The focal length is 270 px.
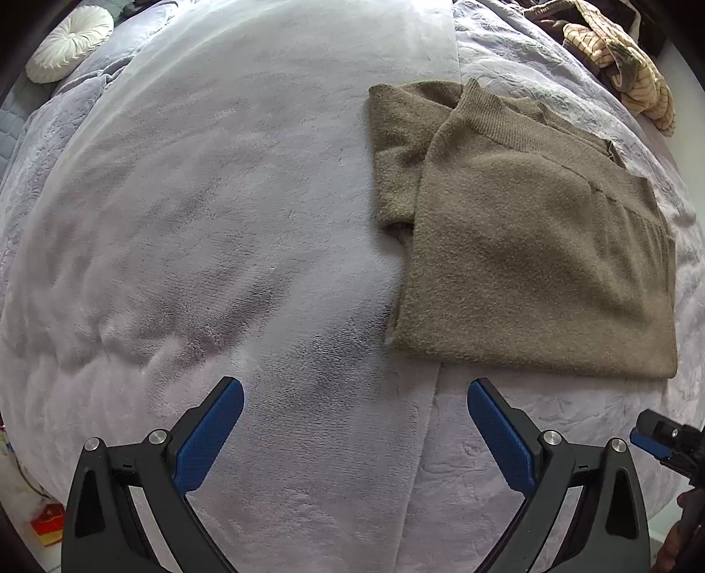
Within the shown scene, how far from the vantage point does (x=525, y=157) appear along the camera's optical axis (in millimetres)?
186

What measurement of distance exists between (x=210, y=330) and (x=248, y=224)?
3.14 inches

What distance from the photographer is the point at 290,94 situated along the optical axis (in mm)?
200

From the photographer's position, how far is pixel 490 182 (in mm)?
186

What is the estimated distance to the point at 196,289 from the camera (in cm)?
17.0

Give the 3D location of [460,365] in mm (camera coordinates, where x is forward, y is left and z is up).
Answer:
(173, -73, -45)

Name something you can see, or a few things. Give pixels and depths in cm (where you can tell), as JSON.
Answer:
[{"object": "striped beige garment", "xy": [625, 57]}, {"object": "round white cushion", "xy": [66, 42]}, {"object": "lilac bed cover", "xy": [198, 211], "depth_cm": 17.7}, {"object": "brown knit sweater", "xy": [524, 246], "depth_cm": 17.4}]

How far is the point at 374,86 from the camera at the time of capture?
194 mm

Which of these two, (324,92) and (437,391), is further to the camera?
(324,92)

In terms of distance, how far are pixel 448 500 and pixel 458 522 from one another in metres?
0.028

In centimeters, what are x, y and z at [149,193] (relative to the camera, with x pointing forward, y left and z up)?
(17.5, 18.0, 9.3)

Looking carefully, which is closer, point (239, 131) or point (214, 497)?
point (214, 497)

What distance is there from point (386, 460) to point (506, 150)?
10.79 inches

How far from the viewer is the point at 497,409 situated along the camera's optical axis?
0.083m

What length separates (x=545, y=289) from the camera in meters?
0.179

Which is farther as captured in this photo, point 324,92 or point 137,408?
point 324,92

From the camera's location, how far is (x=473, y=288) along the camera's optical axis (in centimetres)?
17.5

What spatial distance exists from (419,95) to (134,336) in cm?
33.2
